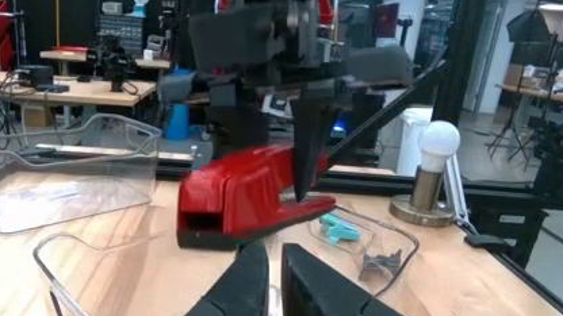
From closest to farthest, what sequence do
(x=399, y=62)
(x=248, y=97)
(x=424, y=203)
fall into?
(x=399, y=62) < (x=248, y=97) < (x=424, y=203)

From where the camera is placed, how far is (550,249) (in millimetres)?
2846

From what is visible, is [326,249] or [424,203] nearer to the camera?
[326,249]

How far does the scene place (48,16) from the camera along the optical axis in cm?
422.9

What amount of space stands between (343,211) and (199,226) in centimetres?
48.1

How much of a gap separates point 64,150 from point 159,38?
3.930 meters

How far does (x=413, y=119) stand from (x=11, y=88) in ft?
5.928

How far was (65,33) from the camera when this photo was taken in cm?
429.6

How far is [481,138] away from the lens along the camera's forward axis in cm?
432.1

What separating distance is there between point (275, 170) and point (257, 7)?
101 mm

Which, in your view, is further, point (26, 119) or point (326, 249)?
point (26, 119)

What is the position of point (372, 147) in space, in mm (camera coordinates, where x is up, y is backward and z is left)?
(16, -784, -156)

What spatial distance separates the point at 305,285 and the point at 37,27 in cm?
499.5

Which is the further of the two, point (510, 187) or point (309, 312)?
point (510, 187)

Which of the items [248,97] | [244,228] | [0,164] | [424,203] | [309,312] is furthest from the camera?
[424,203]

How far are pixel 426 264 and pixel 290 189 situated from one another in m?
0.315

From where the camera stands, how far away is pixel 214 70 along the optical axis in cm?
27.8

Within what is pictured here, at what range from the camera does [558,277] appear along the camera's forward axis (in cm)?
246.0

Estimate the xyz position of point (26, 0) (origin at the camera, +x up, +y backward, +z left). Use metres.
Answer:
(1.550, -4.155, 2.504)

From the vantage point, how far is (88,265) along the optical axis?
1.475ft

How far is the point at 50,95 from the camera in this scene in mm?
1833

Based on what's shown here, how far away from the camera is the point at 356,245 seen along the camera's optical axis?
585mm

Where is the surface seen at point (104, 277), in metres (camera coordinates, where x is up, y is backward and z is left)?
(-0.124, -0.431, 0.183)
